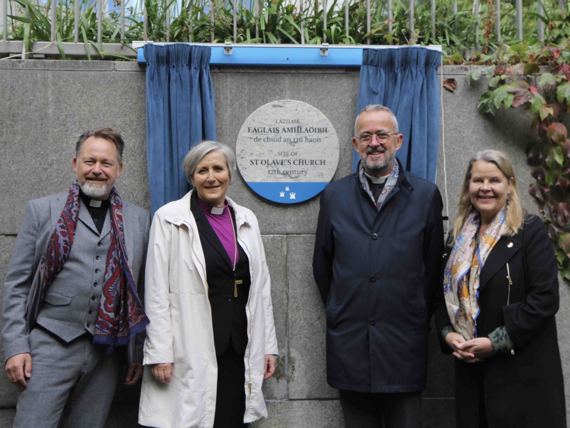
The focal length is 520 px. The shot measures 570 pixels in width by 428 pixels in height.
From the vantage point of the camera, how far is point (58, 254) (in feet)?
8.52

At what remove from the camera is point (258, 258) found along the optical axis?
2970 mm

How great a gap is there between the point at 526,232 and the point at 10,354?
8.82 feet

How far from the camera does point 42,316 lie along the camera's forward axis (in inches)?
104

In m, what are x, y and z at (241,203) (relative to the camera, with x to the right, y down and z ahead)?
(-0.30, -0.07, 3.58)

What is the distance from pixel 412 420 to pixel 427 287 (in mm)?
733

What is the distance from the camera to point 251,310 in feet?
9.39

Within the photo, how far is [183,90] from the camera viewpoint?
340cm

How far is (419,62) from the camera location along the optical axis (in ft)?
11.3

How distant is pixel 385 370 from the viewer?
109 inches

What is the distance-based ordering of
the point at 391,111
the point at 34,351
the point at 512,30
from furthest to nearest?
the point at 512,30 → the point at 391,111 → the point at 34,351

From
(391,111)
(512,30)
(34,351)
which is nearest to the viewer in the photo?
(34,351)

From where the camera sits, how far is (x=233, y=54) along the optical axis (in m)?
3.53

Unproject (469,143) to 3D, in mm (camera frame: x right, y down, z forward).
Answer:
(1302, -499, 3635)

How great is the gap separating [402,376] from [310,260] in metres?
1.07

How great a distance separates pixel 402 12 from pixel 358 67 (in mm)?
702

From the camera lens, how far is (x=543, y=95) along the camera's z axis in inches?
141

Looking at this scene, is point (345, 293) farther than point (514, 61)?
No

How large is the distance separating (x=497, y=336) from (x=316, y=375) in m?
1.37

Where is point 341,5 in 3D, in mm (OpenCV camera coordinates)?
(435, -1596, 3962)

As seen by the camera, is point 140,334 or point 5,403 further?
point 5,403

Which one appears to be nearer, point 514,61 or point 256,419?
point 256,419

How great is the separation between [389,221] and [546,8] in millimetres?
2404
